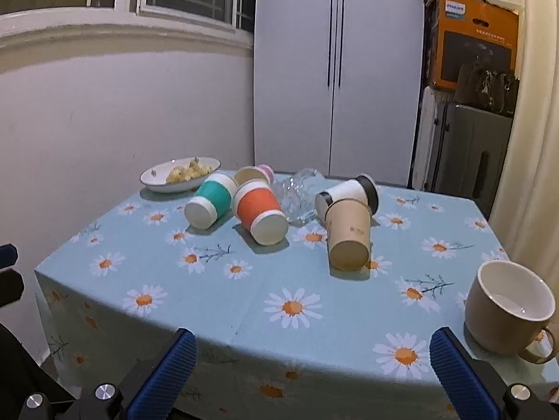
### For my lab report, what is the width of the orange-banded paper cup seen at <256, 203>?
6 centimeters

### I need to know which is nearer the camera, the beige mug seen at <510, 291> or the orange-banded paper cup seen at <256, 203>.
the beige mug

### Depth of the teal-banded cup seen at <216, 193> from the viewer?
46 centimeters

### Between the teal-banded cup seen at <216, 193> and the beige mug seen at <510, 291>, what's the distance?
46 centimeters

